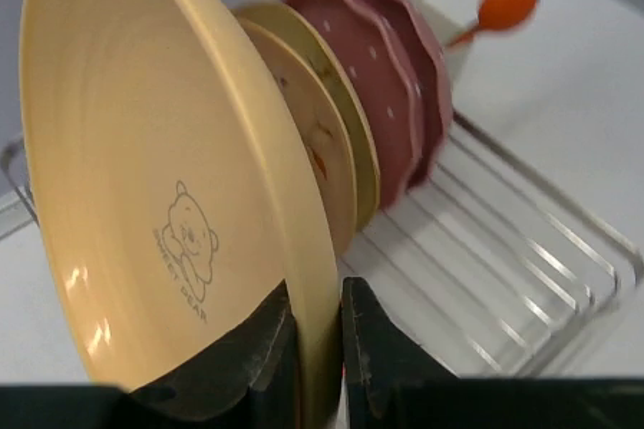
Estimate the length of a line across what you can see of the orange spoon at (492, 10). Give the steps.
Actual size ≈ 2.9 cm
Edges: (482, 0), (509, 27)
Size in pixels = √((509 − 482)² + (27 − 0)²) = 38 px
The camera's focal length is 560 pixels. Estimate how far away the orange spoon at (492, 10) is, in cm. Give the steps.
Depth = focal length × actual size ÷ size in pixels = 560 × 2.9 ÷ 38 = 42.7 cm
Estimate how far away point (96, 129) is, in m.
0.218
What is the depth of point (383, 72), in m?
0.402
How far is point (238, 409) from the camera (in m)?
0.061
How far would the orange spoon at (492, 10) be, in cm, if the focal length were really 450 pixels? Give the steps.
Depth = focal length × actual size ÷ size in pixels = 450 × 2.9 ÷ 38 = 34.3 cm
